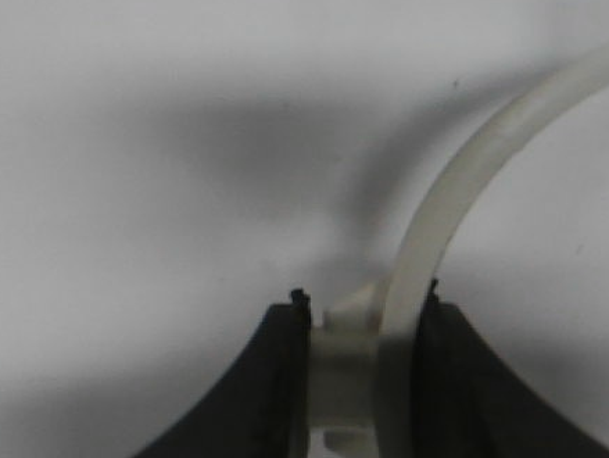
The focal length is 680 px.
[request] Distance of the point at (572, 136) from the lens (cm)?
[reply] 16.4 centimeters
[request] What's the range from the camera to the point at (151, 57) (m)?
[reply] 0.151 meters
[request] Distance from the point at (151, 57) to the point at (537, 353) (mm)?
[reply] 113 millimeters
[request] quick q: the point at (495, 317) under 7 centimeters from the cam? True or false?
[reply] False
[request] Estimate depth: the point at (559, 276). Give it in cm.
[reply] 16.3 centimeters
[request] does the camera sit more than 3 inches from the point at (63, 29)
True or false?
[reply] True
